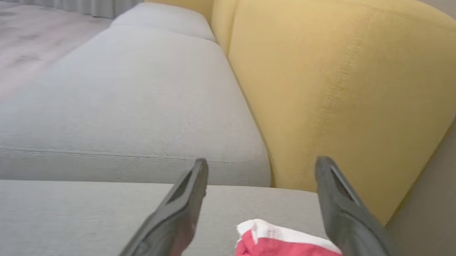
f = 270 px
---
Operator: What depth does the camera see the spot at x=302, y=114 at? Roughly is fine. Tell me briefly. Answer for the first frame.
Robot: Roughly 20 inches.
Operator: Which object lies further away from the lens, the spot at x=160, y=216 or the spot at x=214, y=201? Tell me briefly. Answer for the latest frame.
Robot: The spot at x=214, y=201 is the more distant one.
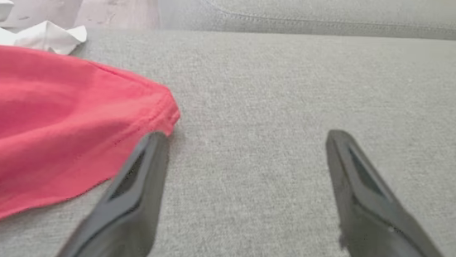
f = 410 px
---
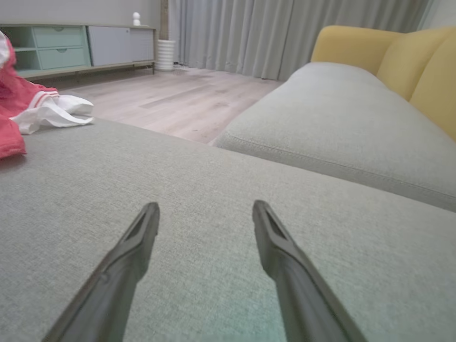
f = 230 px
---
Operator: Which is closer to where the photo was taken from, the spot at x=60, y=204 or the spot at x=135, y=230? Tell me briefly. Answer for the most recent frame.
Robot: The nearer one is the spot at x=135, y=230.
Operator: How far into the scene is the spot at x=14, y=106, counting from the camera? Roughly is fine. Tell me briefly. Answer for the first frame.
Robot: 21 inches or so.
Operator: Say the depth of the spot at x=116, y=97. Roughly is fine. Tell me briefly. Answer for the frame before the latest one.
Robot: Close to 9 inches.
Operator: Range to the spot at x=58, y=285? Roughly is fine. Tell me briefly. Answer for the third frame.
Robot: Looks like 5 inches.
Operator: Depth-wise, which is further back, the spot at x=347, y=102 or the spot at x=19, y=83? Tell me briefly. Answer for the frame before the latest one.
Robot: Probably the spot at x=347, y=102.
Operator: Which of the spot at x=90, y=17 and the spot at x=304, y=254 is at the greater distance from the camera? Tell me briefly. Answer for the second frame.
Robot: The spot at x=90, y=17.
